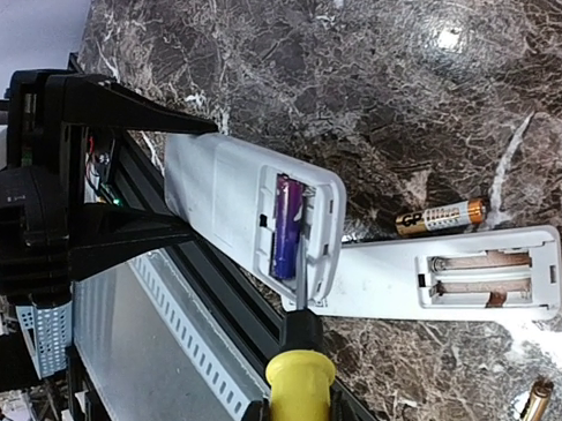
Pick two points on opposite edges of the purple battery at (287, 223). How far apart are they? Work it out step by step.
Actual size ≈ 4.0 cm
Opposite edges: (284, 280), (291, 179)
Size in pixels = √((291 - 284)² + (280 - 179)²) = 101 px
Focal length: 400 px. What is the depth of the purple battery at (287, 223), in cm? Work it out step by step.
Depth = focal length · actual size / size in pixels = 400 · 4.0 / 101 = 15.8 cm
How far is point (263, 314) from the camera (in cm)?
27.0
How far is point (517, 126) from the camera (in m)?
0.147
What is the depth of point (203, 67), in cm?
29.2
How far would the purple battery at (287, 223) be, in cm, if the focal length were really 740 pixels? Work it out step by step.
Depth = focal length · actual size / size in pixels = 740 · 4.0 / 101 = 29.3 cm
